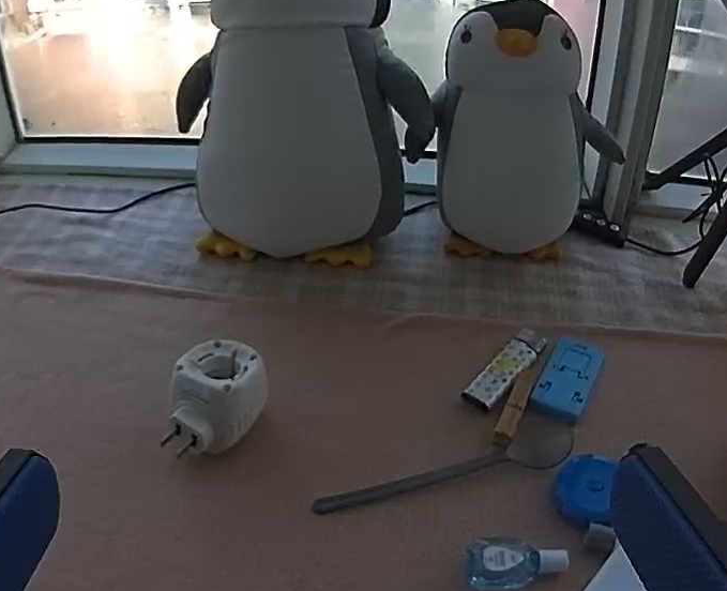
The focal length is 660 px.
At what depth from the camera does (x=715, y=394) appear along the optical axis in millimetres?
432

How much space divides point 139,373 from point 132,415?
1.62 inches

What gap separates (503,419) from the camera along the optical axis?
1.343 feet

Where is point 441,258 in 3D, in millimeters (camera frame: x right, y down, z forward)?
(67, -31, 561)

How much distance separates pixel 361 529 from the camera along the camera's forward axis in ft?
1.19

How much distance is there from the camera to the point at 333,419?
42.6 centimetres

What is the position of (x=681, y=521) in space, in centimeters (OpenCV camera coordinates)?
(4.8, 3.4, 8.7)

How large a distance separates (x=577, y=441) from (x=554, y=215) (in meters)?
0.20

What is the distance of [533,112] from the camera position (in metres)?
0.48

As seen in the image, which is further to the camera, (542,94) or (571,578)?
(542,94)

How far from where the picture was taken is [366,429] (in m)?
0.42

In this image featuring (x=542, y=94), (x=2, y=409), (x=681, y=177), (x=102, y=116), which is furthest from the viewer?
(x=102, y=116)

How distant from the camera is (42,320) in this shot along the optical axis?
49.4 cm

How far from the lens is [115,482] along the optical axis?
0.38 m

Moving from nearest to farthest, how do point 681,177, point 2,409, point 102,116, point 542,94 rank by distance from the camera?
point 2,409, point 542,94, point 681,177, point 102,116

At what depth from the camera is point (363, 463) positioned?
399 millimetres

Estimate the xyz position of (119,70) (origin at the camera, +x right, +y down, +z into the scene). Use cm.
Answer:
(-25.8, -23.7, 63.8)

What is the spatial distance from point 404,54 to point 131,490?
1.446 feet

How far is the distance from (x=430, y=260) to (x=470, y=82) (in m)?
0.15

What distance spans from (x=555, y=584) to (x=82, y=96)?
65.1cm

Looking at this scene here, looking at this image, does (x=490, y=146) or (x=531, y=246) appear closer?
(x=490, y=146)

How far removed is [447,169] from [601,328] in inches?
7.01
